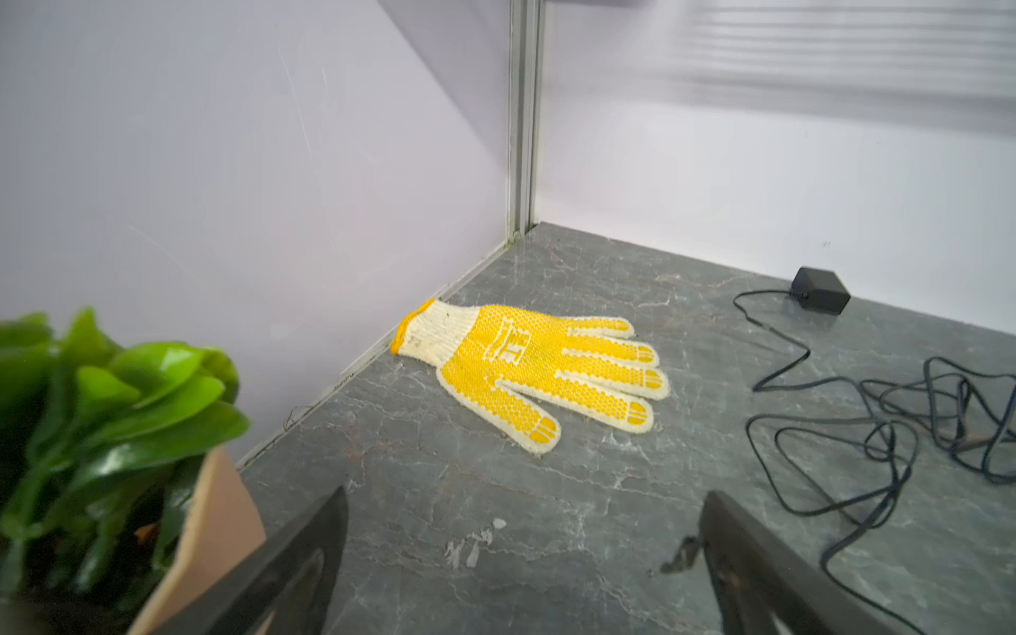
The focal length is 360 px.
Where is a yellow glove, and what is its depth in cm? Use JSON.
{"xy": [499, 351], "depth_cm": 31.3}
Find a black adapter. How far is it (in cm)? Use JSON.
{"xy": [816, 287], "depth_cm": 37.8}
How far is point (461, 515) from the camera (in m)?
0.216
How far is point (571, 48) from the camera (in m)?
0.460
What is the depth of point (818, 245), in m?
0.433
